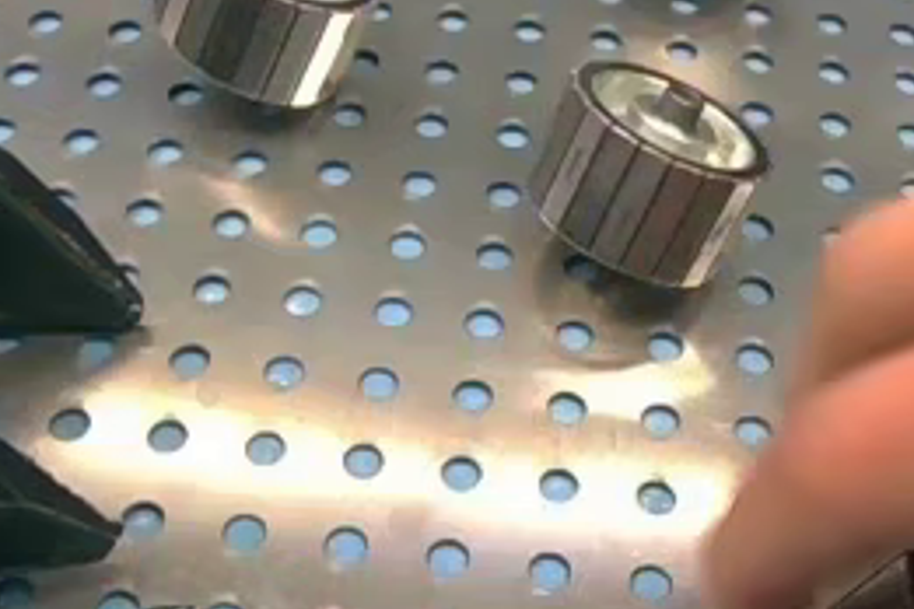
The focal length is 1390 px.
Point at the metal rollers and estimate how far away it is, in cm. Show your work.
Pixel: (642, 162)
Edges: (550, 130), (738, 223)
Span in the image = √((738 - 550)² + (223 - 130)²) = 210 px
True span ≈ 3.4 cm
Depth = focal length × true span / span in the image = 1390 × 3.4 / 210 = 22.5 cm
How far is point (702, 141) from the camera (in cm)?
22.2
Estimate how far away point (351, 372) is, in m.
0.22
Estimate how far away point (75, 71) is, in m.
0.25
